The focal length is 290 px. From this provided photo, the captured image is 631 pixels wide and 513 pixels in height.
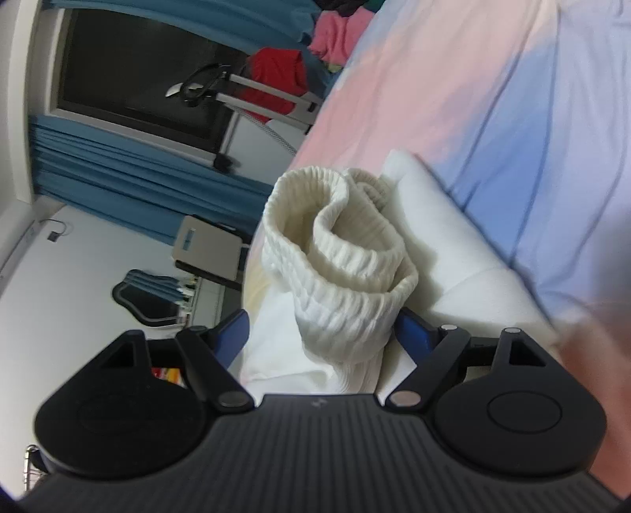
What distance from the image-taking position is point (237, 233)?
1704 mm

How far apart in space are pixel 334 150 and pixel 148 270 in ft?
6.873

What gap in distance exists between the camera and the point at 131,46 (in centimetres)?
121.5

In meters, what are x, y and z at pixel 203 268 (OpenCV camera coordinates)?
(-0.609, 0.102, 1.433)

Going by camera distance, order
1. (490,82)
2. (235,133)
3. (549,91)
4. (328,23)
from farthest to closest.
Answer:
(235,133) → (328,23) → (490,82) → (549,91)

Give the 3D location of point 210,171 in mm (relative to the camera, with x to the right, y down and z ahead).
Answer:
(-728, -500, 1778)

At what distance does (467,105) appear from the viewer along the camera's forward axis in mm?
206

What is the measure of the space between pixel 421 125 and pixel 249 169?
179.8 cm

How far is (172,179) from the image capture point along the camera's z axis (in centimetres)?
180.6

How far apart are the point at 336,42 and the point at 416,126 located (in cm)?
106.3

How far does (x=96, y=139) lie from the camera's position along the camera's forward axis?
151.9 centimetres

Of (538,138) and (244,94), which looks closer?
(538,138)

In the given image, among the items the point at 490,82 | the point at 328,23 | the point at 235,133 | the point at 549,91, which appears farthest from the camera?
the point at 235,133

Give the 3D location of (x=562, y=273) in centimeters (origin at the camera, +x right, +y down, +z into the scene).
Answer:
(13.1, 1.3, 11.9)

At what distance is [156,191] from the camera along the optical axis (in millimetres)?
1898

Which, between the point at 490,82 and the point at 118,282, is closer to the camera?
the point at 490,82

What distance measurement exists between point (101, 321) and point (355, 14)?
2.285m

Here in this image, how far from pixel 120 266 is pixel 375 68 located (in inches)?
89.04

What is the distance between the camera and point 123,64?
1.300 m

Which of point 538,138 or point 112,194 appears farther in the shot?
point 112,194

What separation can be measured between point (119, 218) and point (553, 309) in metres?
2.609

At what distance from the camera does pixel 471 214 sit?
188mm

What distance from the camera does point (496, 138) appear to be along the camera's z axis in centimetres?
17.6
